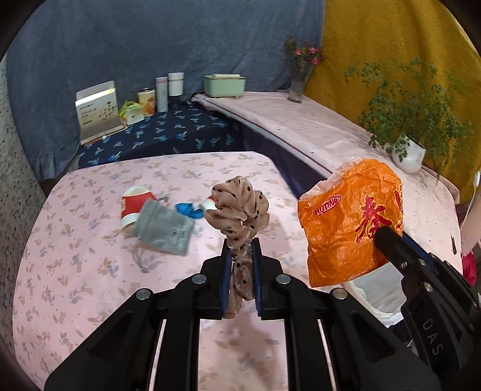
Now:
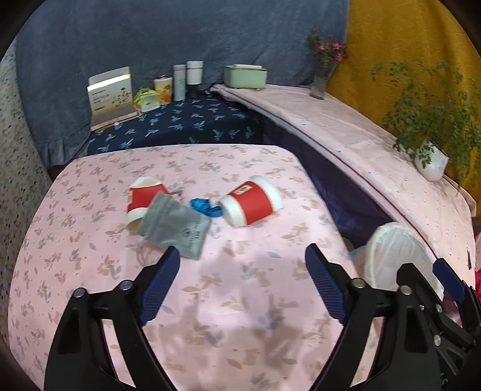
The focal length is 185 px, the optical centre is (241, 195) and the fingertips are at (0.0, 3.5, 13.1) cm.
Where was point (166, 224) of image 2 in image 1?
[155, 226]
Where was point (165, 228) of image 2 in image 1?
[155, 230]
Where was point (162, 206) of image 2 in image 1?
[151, 211]
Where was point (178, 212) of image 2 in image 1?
[165, 215]
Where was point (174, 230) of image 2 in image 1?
[163, 231]
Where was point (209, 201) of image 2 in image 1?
[192, 205]
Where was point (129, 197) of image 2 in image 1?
[122, 205]
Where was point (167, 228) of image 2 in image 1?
[157, 230]
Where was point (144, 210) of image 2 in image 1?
[136, 215]
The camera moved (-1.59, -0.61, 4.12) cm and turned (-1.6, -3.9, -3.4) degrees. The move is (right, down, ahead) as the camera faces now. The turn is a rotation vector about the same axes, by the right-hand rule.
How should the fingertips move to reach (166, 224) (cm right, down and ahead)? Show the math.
Match in image 1: (155, 226)
Lens distortion: small
Without the rotation = (155, 226) rotated by (1.6, 3.9, 3.4) degrees = (169, 215)
Parallax in y = 215 - 224 = -9 px, too small to triangulate
Depth: about 23.0 cm
Right of the camera: about -10.0 cm
Down from the camera: about 3.9 cm
From the fingertips = (right, down, depth) - fingertips = (-10.0, 3.9, 23.0) - (0.0, 3.5, 13.1) = (-10.0, 0.4, 9.9) cm
Between the fingers? no
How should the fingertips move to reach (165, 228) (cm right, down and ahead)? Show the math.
Match in image 1: (155, 230)
Lens distortion: too large to triangulate
Depth: about 22.8 cm
Right of the camera: about -10.1 cm
Down from the camera: about 4.4 cm
From the fingertips = (right, down, depth) - fingertips = (-10.1, 4.4, 22.8) - (0.0, 3.5, 13.1) = (-10.1, 0.9, 9.7) cm
Between the fingers? no
